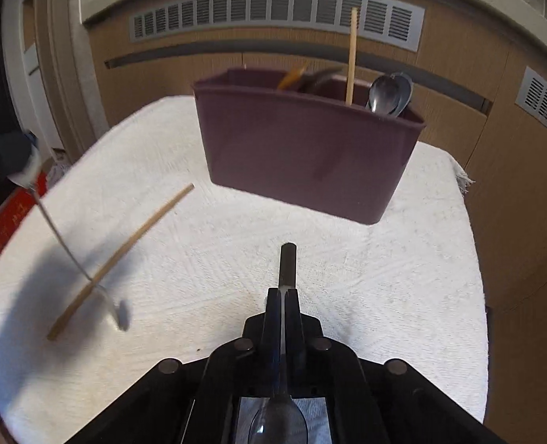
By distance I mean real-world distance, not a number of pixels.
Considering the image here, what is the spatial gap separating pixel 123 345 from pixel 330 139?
0.686ft

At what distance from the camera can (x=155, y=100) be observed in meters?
0.500

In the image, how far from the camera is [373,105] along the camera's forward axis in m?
0.190

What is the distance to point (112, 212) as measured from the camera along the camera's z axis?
21.8 centimetres

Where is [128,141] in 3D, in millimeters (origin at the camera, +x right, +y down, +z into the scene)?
(-225, -127, 318)

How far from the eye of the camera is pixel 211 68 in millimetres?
404

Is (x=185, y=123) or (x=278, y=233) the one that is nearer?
(x=278, y=233)

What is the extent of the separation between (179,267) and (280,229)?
8.9 centimetres

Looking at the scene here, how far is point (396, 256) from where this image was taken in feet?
0.621

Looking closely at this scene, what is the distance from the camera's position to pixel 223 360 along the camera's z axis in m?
0.068

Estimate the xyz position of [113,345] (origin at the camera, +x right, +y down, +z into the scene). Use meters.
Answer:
(-0.115, 0.086, 0.130)

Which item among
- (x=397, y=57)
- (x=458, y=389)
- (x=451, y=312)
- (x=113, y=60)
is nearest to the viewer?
(x=458, y=389)

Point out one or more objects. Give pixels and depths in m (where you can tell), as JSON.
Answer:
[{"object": "dark spoon", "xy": [281, 431]}, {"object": "bin", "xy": [305, 153], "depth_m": 0.184}]

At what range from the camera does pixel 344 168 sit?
0.181m

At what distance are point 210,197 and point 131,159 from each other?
0.153 metres

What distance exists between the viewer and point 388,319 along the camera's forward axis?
151mm

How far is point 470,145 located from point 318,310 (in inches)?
15.74

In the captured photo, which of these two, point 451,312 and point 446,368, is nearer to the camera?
point 446,368
